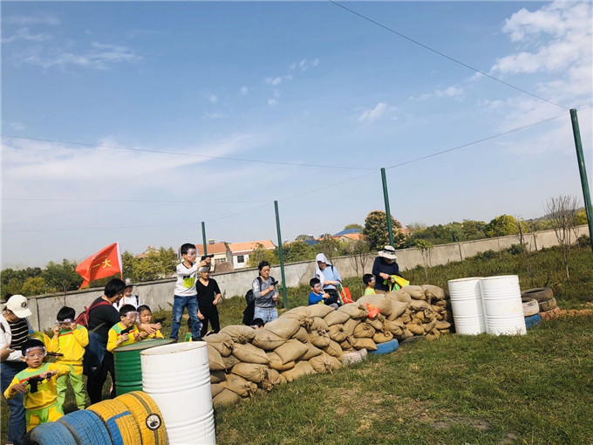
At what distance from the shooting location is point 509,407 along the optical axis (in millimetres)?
4211

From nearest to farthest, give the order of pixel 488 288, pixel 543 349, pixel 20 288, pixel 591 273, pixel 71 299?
pixel 543 349 → pixel 488 288 → pixel 591 273 → pixel 71 299 → pixel 20 288

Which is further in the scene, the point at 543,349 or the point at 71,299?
the point at 71,299

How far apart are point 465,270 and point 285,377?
582 inches

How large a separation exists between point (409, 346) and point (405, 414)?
2.86 metres

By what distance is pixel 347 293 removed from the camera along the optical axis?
8.60 m

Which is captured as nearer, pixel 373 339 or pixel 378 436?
pixel 378 436

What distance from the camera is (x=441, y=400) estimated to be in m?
4.59

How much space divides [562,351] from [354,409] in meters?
3.06

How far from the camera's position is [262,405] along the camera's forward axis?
16.4 feet

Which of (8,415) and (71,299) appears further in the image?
(71,299)

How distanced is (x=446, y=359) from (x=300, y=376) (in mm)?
2017

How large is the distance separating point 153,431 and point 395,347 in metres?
4.49

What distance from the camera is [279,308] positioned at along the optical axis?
15133mm

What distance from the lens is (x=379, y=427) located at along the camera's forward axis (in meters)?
4.13

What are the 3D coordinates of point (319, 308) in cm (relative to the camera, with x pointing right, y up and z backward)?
(35, -128, -666)

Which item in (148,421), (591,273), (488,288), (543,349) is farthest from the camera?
(591,273)

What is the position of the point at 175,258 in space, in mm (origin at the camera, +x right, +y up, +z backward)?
(-13116, -3930, -48344)

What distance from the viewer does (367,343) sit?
265 inches

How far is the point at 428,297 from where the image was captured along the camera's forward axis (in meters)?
7.84

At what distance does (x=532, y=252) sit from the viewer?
22.4 m

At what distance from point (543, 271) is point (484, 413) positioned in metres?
11.5

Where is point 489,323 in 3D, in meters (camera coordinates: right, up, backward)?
(3.11, -1.62, -7.16)
